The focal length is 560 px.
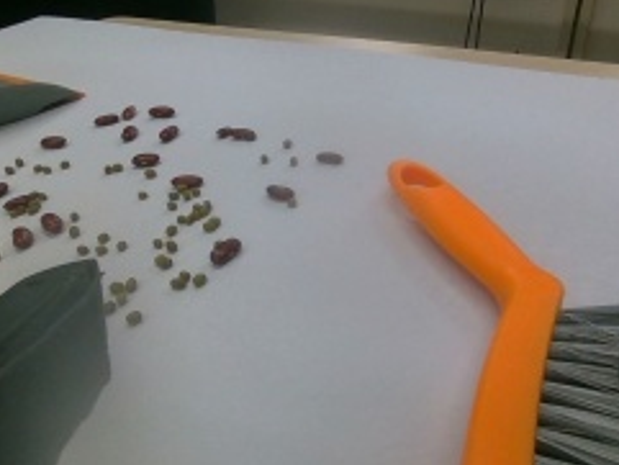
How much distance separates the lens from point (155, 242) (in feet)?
0.796

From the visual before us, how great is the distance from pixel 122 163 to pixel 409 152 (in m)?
0.160

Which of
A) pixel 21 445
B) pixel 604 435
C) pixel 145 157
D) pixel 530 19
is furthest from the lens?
pixel 530 19

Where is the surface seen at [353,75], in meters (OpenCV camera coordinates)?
(0.032, -0.115, 0.413)

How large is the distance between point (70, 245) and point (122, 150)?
3.89 inches

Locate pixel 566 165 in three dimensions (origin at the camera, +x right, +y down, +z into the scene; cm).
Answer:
(13.0, -3.4, 28.2)

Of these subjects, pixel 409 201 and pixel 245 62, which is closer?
pixel 409 201

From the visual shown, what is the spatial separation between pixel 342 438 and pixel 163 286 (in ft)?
0.323

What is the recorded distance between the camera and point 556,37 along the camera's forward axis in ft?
4.443

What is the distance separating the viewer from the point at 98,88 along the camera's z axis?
1.402 ft

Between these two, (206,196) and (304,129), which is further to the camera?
(304,129)

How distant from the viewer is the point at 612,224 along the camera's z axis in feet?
0.778

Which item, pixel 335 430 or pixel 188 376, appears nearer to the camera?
pixel 335 430

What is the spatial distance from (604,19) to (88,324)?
150.3 centimetres

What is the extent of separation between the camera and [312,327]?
0.640 ft

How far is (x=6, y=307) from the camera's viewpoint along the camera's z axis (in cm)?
7.5

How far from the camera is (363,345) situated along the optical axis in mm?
187

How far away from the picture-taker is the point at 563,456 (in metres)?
0.123

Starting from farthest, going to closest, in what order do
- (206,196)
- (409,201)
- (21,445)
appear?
1. (206,196)
2. (409,201)
3. (21,445)

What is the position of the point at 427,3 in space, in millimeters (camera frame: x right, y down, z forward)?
(305, -590, 1448)

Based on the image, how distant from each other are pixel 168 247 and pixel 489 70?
0.283m

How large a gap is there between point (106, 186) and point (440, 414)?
0.685ft

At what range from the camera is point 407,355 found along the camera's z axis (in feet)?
0.597
